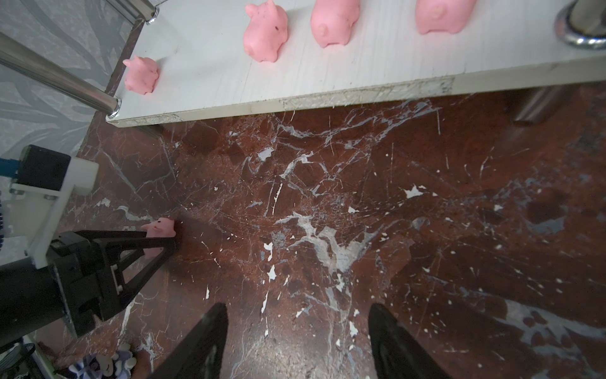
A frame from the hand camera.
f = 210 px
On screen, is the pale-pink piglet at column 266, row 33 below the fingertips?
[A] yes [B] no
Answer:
[B] no
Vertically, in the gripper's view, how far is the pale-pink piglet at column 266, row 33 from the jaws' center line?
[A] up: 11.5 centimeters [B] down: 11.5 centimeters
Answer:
[A] up: 11.5 centimeters
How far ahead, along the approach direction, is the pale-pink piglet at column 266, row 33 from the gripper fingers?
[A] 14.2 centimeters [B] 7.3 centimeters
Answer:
[A] 14.2 centimeters
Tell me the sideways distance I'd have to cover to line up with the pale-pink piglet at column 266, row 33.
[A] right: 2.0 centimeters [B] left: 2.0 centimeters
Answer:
[B] left: 2.0 centimeters
